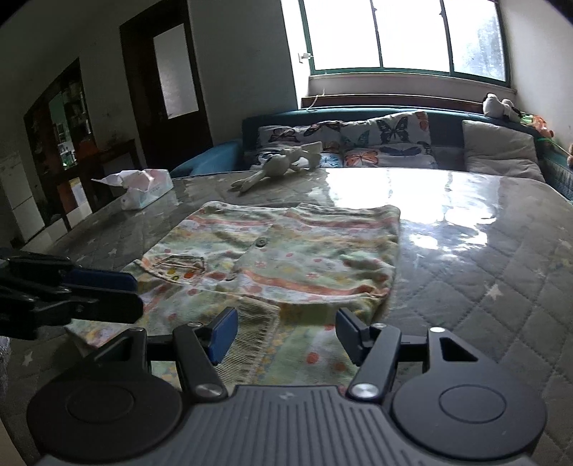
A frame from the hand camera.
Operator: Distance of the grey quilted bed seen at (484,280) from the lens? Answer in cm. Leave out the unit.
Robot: 22.0
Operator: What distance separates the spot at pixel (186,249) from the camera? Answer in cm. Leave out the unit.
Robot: 35.6
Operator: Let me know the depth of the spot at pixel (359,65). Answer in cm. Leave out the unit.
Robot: 203.7
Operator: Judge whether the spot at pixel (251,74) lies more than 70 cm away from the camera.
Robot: Yes
